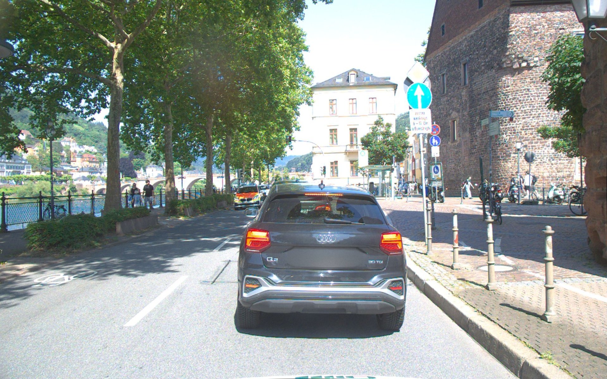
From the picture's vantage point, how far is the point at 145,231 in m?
18.3

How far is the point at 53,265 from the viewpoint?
10.9 metres

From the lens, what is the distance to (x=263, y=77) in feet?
89.9

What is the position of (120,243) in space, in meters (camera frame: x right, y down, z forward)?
(-5.56, 1.62, 15.09)

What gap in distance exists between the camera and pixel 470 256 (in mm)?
9114

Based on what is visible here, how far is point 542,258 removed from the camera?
27.9ft

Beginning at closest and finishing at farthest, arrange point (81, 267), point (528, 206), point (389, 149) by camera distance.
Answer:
point (81, 267), point (528, 206), point (389, 149)

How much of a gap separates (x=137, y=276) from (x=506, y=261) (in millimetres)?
6299

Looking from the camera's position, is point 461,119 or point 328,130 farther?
point 328,130

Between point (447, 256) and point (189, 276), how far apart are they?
4.51 m

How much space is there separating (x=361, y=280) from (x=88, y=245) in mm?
10606

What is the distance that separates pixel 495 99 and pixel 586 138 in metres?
35.2

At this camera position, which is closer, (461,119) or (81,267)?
(81,267)

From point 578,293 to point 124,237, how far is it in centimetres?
1389

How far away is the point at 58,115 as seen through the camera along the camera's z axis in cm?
2150

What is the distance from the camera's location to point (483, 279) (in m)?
7.06

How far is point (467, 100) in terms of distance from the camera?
45.8 metres

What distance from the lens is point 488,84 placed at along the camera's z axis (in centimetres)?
4190

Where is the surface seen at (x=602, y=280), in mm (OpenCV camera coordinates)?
(3908, 1191, 6786)

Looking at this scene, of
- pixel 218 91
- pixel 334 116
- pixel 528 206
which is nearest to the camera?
pixel 528 206

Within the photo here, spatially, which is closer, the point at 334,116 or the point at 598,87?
the point at 598,87

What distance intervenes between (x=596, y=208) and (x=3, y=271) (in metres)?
10.5

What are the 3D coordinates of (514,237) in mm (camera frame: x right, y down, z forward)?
(4758, 1123, 11809)
